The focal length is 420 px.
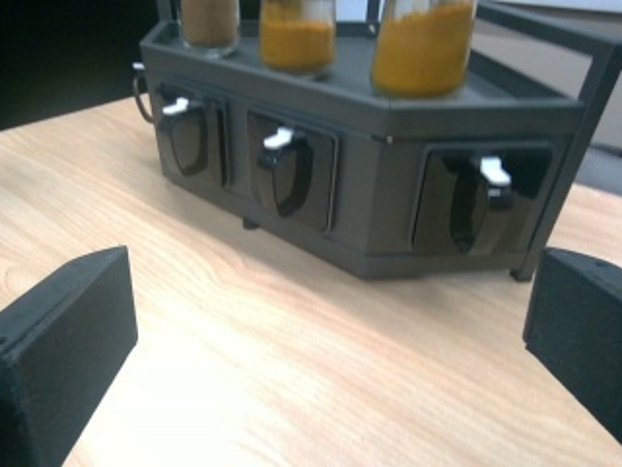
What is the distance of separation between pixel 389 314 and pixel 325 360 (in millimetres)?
64

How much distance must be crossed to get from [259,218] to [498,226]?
0.202 meters

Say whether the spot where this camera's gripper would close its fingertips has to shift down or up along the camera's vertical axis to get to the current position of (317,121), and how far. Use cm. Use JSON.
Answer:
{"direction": "up", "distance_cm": 8.2}

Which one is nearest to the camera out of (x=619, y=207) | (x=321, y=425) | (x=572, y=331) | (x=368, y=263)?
(x=572, y=331)

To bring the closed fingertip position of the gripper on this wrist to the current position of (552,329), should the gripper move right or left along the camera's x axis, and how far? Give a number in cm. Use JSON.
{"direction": "right", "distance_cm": 4.7}

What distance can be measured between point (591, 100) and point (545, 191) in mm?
66

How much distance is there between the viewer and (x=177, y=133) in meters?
0.363

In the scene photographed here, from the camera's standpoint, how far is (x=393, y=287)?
1.086 ft

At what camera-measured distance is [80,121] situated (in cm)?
64.4

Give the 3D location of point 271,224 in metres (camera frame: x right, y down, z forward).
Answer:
(-0.036, -0.008, 0.380)

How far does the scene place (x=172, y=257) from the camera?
0.359m

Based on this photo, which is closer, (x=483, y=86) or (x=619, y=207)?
(x=483, y=86)

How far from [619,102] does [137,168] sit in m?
1.352

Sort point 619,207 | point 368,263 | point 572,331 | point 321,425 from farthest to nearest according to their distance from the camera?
point 619,207 > point 368,263 > point 321,425 > point 572,331

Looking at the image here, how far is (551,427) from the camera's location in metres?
0.238

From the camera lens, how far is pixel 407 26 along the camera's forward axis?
10.57 inches

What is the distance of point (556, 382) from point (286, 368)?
0.539 ft

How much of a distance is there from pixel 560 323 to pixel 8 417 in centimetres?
10.0

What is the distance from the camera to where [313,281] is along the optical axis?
1.102ft

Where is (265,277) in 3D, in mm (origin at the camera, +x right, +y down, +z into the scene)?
(-37, 35, 339)

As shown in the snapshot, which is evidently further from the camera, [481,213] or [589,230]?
[589,230]

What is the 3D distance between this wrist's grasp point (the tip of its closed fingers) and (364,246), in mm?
204

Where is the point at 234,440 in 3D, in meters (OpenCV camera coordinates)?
(-0.041, 0.110, 0.223)

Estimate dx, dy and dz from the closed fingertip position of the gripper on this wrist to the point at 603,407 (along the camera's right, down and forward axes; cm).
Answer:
(5.0, 2.5, -3.3)

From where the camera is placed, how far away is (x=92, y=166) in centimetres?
51.3

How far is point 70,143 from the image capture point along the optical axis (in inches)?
22.60
